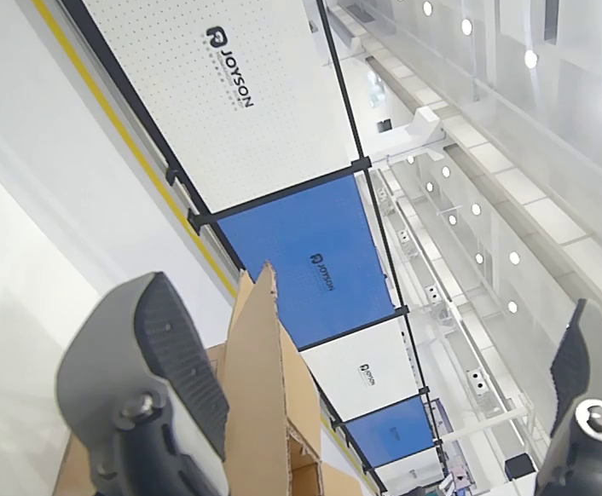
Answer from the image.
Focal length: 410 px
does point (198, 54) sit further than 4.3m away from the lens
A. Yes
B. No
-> B
